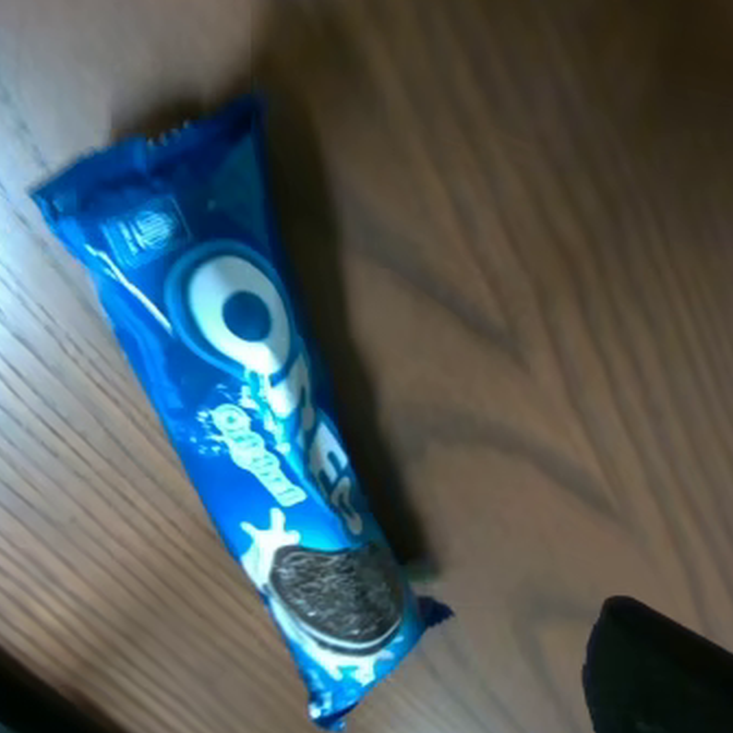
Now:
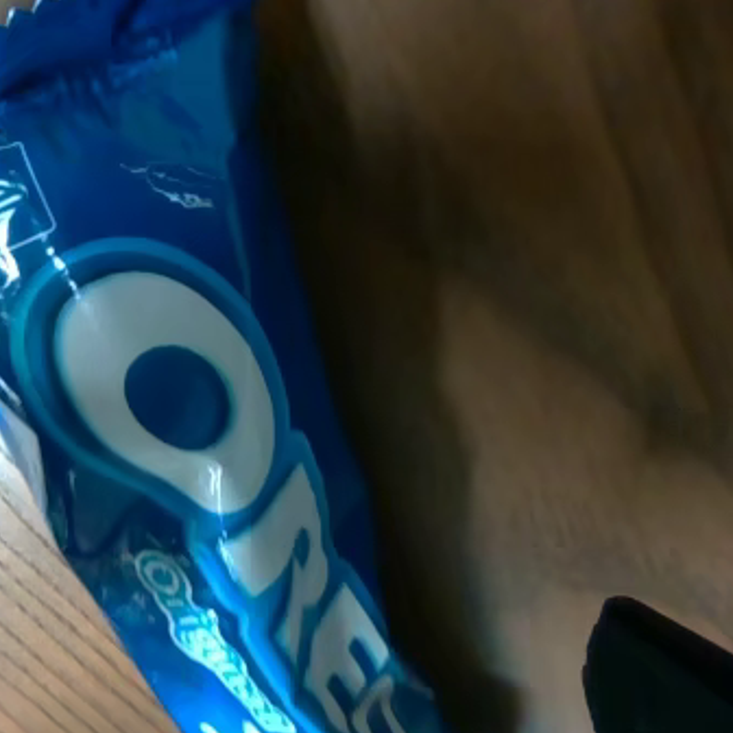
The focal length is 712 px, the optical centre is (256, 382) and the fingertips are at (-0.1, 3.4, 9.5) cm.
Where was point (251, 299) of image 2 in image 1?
[274, 266]
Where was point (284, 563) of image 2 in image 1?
[296, 403]
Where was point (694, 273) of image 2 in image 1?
[489, 248]
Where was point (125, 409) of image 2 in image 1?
[222, 323]
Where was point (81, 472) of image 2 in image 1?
[195, 361]
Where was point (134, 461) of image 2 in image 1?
[225, 352]
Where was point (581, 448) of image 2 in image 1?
[440, 355]
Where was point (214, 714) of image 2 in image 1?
[251, 510]
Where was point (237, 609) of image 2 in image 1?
[274, 427]
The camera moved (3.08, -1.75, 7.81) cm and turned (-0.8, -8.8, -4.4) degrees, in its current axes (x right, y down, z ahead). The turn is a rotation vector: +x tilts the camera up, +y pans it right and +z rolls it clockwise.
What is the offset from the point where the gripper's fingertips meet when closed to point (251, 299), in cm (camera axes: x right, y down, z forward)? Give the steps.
Same point in image 1: (274, 266)
Lens distortion: small
Corrected for the turn = (274, 266) rotated by (0.8, 8.8, 4.4) degrees = (394, 260)
Shift in x = 394 - 251 = 143 px
Pixels from centre = 394 - 256 = 138 px
Depth = (focal length * move right - pixels from centre * move ahead) / shift = (712 * 3.08 - 138 * 7.81) / 143 = (2192.96 - 1077.78) / 143 = 1115.18 / 143 = 7.8 cm
Right of the camera = (x - centre x) * depth / focal length = (251 - 256) * 7.8 / 712 = -0.1 cm
Down from the camera = (y - centre y) * depth / focal length = (299 - 382) * 7.8 / 712 = -0.9 cm
Offset = (right, down, depth) - fingertips = (-0.1, -0.9, 7.8) - (-0.1, 3.4, 9.5) = (0.0, -4.3, -1.7) cm
Between the fingers? no
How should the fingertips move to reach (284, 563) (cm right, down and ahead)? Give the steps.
Same point in image 1: (296, 403)
Lens distortion: small
Corrected for the turn = (296, 403) rotated by (0.8, 8.8, 4.4) degrees = (406, 401)
Shift in y = 401 - 563 = -162 px
Pixels from centre = 401 - 382 = 19 px
Depth = (focal length * move down - pixels from centre * move ahead) / shift = (712 * (-1.75) - 19 * 7.81) / (-162) = (-1246 - 148.39) / (-162) = -1394.39 / (-162) = 8.6 cm
Right of the camera = (x - centre x) * depth / focal length = (284 - 256) * 8.6 / 712 = 0.3 cm
Down from the camera = (y - centre y) * depth / focal length = (563 - 382) * 8.6 / 712 = 2.2 cm
Offset = (right, down, depth) - fingertips = (0.3, 2.2, 8.6) - (-0.1, 3.4, 9.5) = (0.4, -1.2, -0.9) cm
Between the fingers? maybe
